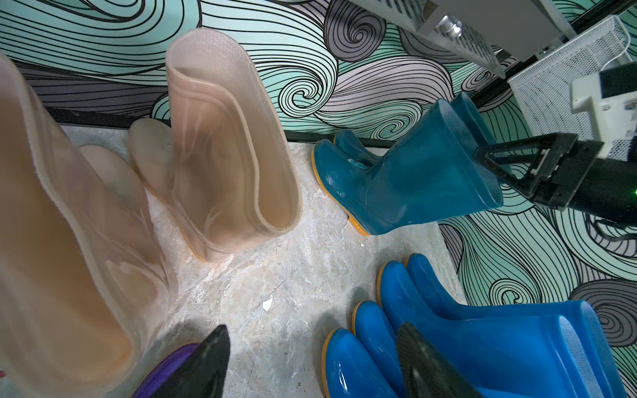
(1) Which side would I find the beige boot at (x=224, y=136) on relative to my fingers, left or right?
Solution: It's left for the beige boot at (x=224, y=136).
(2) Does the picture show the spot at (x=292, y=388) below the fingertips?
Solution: Yes.
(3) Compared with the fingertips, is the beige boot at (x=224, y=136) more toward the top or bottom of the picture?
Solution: The beige boot at (x=224, y=136) is closer to the top edge than the fingertips.
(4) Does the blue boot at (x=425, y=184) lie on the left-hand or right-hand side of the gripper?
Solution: Right, no doubt.
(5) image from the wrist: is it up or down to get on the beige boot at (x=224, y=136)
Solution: The answer is up.
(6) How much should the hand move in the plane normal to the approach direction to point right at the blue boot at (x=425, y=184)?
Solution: You'd move 18.0 cm to the right and 4.9 cm down.
